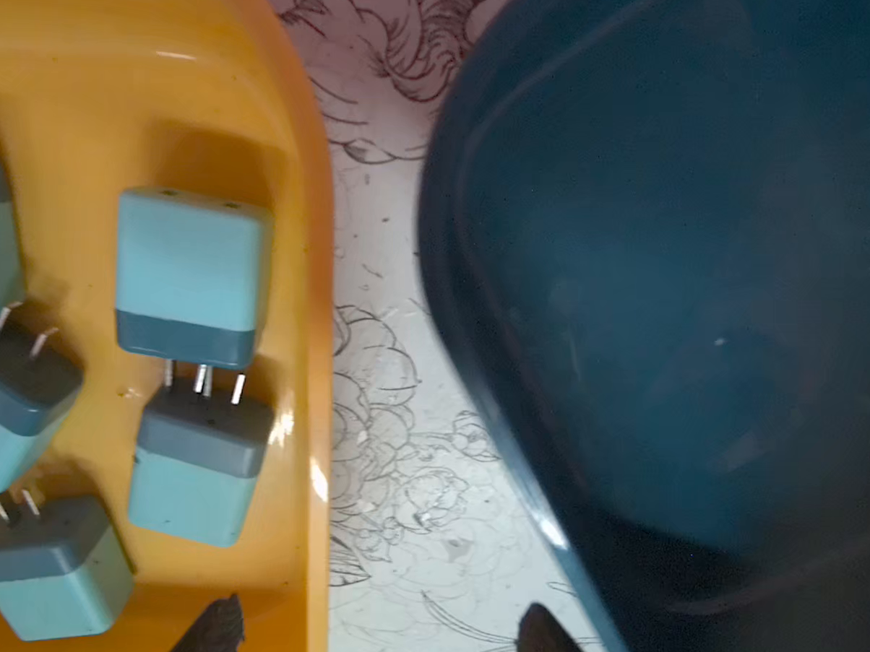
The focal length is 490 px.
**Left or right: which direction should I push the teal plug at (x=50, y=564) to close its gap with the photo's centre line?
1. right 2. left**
1.

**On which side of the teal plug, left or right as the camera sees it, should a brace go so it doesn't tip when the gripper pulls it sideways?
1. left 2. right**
2.

